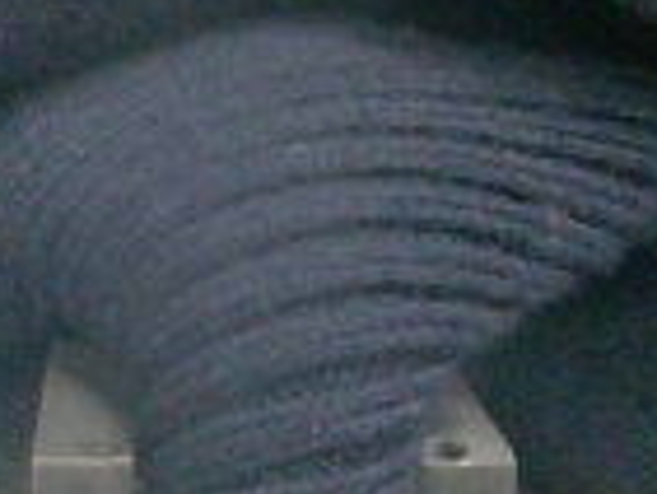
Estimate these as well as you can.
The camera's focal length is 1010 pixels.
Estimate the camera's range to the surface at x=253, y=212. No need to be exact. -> 8 cm
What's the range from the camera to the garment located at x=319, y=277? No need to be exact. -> 8 cm
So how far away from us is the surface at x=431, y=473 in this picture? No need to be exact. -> 8 cm
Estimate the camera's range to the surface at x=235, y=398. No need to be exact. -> 8 cm
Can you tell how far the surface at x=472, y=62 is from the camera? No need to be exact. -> 9 cm
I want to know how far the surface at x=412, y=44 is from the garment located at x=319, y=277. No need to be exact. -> 2 cm
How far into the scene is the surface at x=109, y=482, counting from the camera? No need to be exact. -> 8 cm
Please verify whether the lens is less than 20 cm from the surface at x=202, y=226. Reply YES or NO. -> YES
